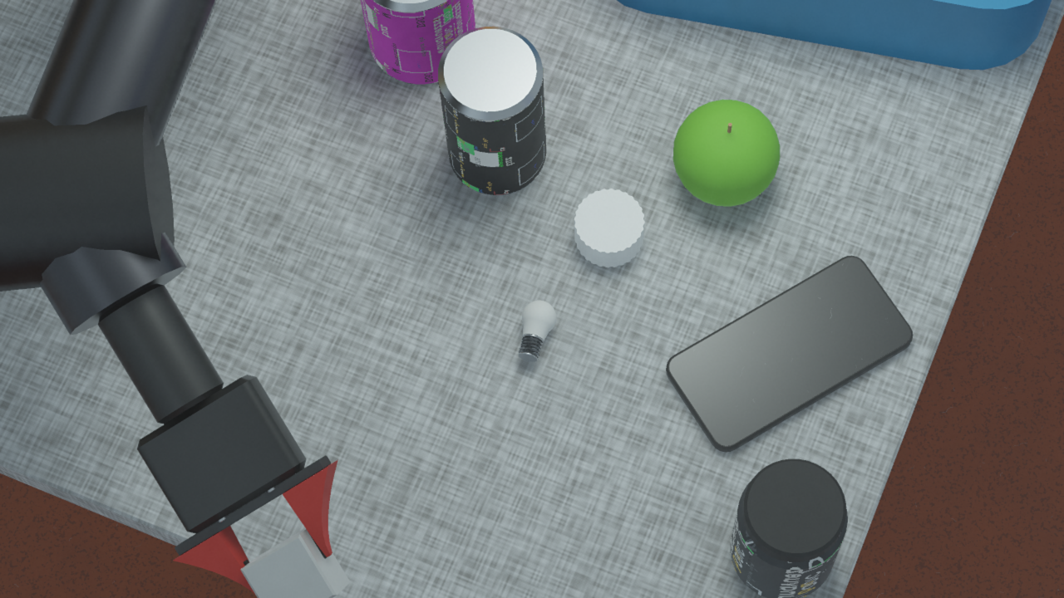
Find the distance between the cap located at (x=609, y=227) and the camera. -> 1.47m.
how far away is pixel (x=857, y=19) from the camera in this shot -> 1.50m.
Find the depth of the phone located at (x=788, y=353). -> 1.45m.
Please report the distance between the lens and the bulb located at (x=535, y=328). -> 1.45m.
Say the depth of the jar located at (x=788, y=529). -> 1.31m.
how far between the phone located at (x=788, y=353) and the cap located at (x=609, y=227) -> 0.14m.
